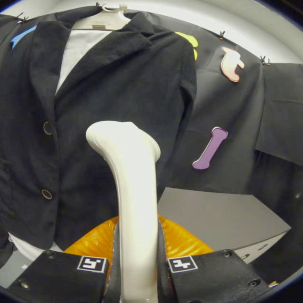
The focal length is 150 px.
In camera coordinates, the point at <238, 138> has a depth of 86.9 centimeters.
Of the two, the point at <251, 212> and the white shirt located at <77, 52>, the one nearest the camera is the white shirt located at <77, 52>.
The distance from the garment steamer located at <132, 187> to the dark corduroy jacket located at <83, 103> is 16.4 centimeters.
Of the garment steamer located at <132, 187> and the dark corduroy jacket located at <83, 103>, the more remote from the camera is the dark corduroy jacket.
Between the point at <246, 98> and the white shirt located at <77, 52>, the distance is 99.6 centimeters.
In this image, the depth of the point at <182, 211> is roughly 37.0 centimeters.
